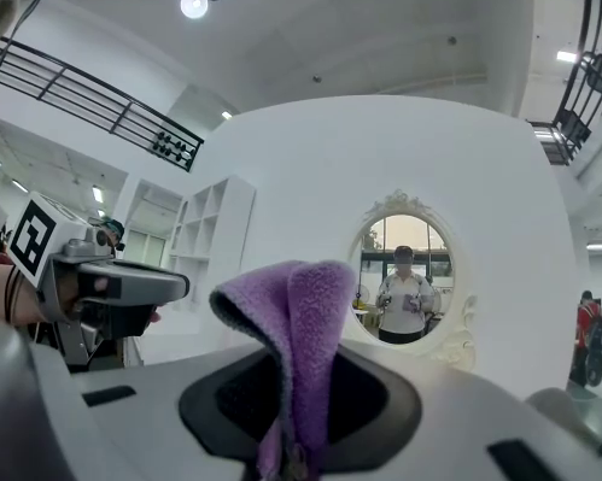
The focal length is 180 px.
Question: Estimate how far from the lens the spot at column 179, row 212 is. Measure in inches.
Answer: 72.7 in

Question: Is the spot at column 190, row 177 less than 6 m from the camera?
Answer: yes

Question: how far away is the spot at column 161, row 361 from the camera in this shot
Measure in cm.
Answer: 77.1 cm

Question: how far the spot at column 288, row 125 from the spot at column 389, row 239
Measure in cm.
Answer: 137.2 cm

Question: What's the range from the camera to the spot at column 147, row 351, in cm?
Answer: 73.1 cm

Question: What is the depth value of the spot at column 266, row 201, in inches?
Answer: 52.3 in

